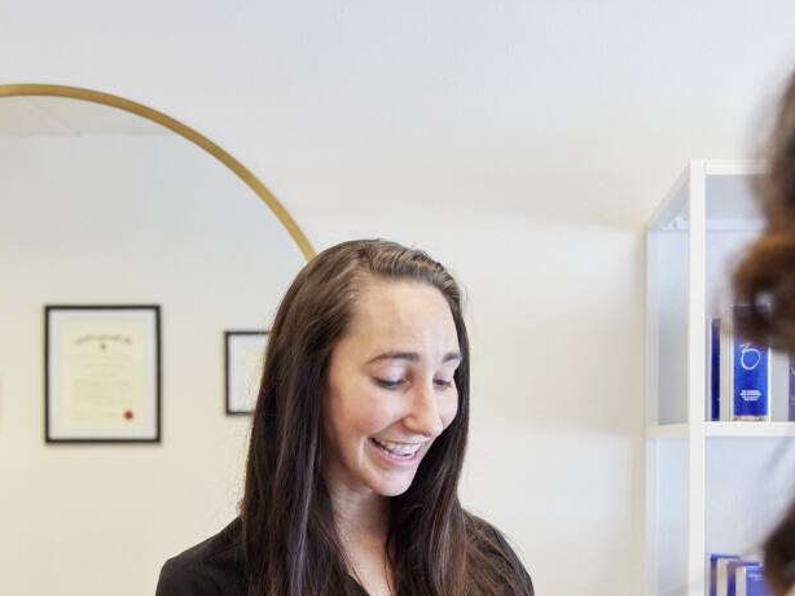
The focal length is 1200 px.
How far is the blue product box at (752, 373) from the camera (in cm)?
215.0
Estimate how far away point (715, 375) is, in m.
2.15
